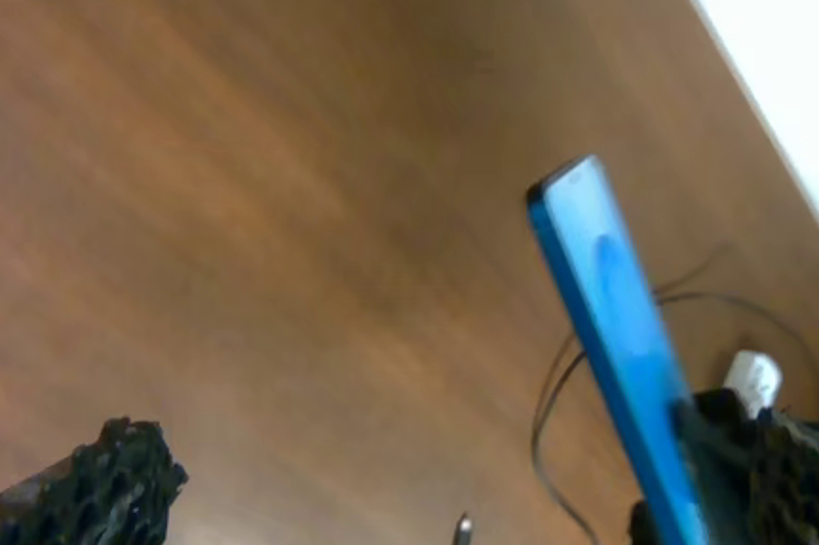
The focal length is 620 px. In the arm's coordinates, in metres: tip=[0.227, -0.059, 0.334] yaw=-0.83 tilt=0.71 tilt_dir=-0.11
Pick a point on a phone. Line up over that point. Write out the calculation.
Phone: pixel (576, 221)
Spot straight below the gripper: (162, 284)
Gap right in the picture ≈ 0.090 m
Gap up in the picture ≈ 0.039 m
Picture right, in the arm's axes = (cos(yaw), sin(yaw)) = (cos(-0.83), sin(-0.83)) = (0.675, -0.738)
Picture up, in the arm's axes = (-sin(yaw), cos(yaw)) = (0.738, 0.675)
Move = gap right × picture right + gap up × picture up = 0.090 × (0.675, -0.738) + 0.039 × (0.738, 0.675) = (0.090, -0.040) m
Target = tip + move = (0.227, -0.059) + (0.090, -0.040) = (0.317, -0.099) m
Distance to move = √(0.090² + (-0.040)²) = 0.098 m
Lined up to begin with (within 0.02 m)? 0.098 ≥ 0.02, so no
